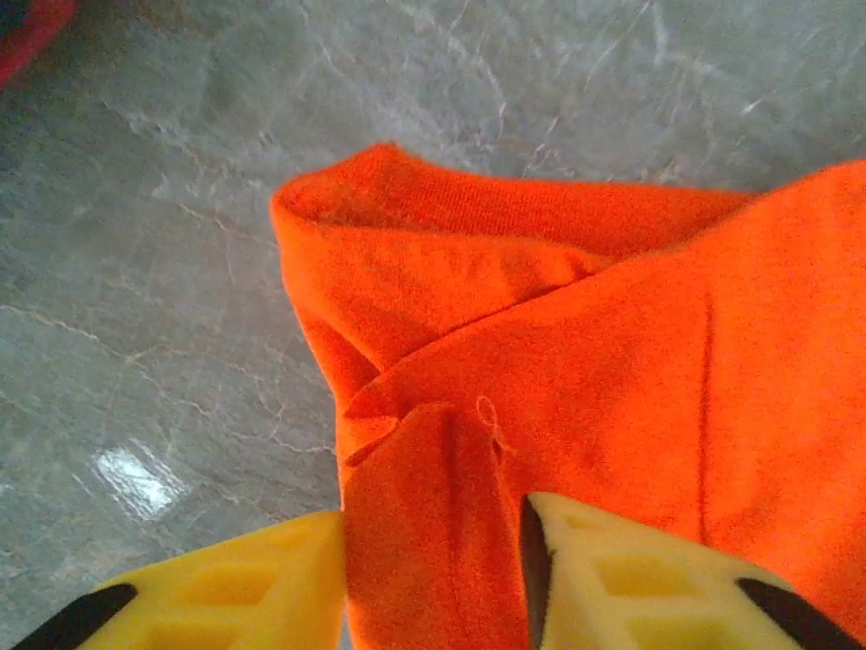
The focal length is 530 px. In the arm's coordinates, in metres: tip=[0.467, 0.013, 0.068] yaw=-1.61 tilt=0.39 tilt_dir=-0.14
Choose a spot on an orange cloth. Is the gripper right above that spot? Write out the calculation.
Orange cloth: pixel (644, 352)
Spot straight below the gripper: (430, 483)
Error right in the picture ≈ 0.050 m
Error up in the picture ≈ 0.026 m
Picture right, in the arm's axes = (cos(yaw), sin(yaw)) = (cos(-1.61), sin(-1.61)) = (-0.039, -0.999)
Picture up, in the arm's axes = (-sin(yaw), cos(yaw)) = (0.999, -0.039)
Move = error right × picture right + error up × picture up = 0.050 × (-0.039, -0.999) + 0.026 × (0.999, -0.039) = (0.024, -0.051) m
New position = tip + move = (0.467, 0.013) + (0.024, -0.051) = (0.491, -0.038) m
Length of the move = √(0.024² + (-0.051)²) = 0.056 m
Lined up (within 0.02 m)? 0.056 ≥ 0.02, so no
